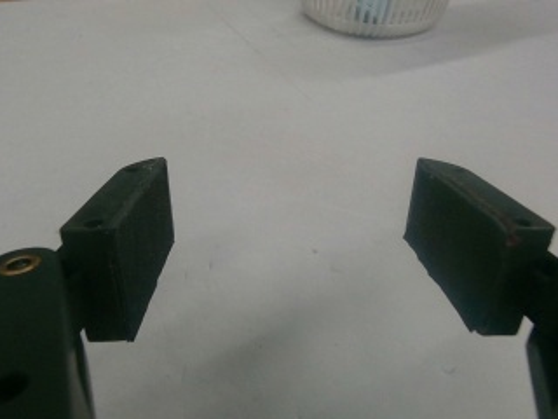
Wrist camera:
measured depth of the point at (x=176, y=159): 0.187m.
3D dist the point at (x=176, y=159) to the point at (x=414, y=341): 0.133m.
the point at (x=496, y=360) distance from viewpoint: 0.131m.
distance camera to the point at (x=462, y=327): 0.139m.
camera-nearest of the point at (x=454, y=171) and the point at (x=96, y=42): The point at (x=454, y=171).
